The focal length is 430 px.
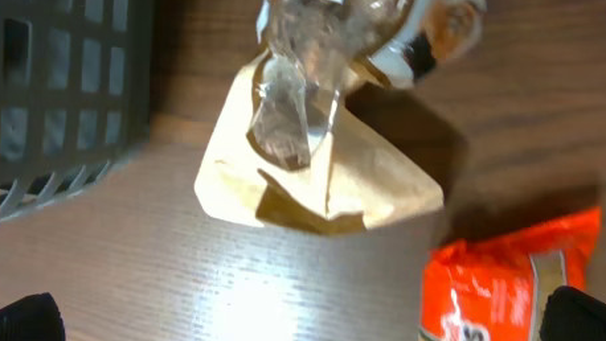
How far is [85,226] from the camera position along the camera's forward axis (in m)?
0.32

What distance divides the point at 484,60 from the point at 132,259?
268 mm

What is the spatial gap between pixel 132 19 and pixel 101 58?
4.2 cm

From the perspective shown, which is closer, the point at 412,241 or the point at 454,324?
the point at 454,324

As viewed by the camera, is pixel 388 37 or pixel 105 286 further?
pixel 105 286

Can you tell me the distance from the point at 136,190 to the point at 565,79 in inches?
10.97

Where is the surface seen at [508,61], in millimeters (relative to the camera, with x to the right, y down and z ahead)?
(115, -61, 235)

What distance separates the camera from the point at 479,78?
240mm

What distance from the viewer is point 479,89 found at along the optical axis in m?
0.24

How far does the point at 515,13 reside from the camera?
0.23 metres

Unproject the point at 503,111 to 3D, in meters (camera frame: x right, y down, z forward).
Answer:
(0.113, -0.033, 0.238)

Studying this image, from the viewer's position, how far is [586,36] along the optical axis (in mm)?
224

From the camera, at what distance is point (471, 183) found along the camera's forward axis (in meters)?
0.25

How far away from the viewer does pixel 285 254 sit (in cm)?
28.1

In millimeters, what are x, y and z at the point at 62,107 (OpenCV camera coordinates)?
(-112, -29, 202)

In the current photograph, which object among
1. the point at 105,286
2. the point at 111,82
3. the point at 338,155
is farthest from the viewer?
the point at 105,286

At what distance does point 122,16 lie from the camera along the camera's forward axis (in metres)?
0.24

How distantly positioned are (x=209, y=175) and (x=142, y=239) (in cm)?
8.1

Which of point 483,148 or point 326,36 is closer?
point 326,36

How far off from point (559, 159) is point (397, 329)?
0.14 meters

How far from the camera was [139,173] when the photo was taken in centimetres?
30.4

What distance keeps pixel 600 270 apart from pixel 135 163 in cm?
29.7

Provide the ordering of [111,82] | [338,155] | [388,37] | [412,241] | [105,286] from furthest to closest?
[105,286], [412,241], [111,82], [338,155], [388,37]
